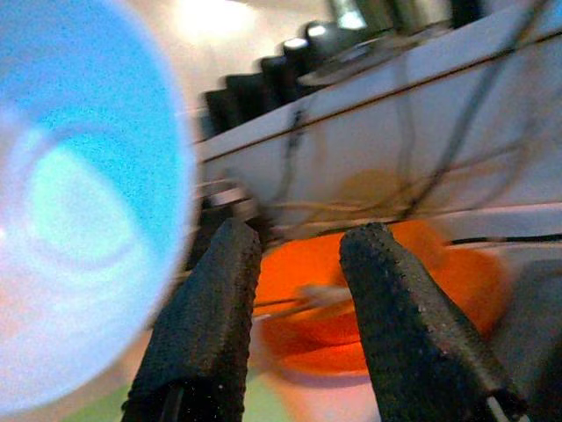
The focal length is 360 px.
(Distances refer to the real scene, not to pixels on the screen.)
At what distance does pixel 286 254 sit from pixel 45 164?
0.265m

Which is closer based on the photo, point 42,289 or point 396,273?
point 396,273

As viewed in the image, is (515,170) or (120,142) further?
(515,170)

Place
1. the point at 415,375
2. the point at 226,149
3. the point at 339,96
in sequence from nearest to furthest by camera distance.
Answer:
the point at 415,375
the point at 339,96
the point at 226,149

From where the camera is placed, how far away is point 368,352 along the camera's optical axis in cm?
8.0

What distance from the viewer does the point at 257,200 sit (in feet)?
2.240

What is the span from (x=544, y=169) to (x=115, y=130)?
398 mm

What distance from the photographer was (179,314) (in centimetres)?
6.5

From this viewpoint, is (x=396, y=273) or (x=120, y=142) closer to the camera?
(x=396, y=273)

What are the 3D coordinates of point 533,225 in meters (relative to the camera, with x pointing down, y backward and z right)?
(0.017, -0.375, 0.269)

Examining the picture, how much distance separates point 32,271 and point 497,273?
1.093 ft

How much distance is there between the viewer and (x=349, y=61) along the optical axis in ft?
1.330

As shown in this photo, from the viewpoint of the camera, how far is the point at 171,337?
62 mm

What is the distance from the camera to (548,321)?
257 millimetres

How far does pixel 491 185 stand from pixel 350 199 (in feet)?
0.606

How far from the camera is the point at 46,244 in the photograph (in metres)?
0.169

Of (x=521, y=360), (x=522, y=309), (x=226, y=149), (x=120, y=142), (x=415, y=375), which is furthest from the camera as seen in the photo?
(x=226, y=149)

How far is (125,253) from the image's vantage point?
0.538 feet

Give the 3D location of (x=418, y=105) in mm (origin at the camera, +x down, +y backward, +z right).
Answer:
(-120, -408, 159)

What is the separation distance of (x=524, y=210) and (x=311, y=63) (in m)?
0.361

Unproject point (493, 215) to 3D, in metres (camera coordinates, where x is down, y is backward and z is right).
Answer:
(0.007, -0.402, 0.242)

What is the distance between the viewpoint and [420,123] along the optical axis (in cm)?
41.3

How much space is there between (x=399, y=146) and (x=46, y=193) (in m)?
0.383
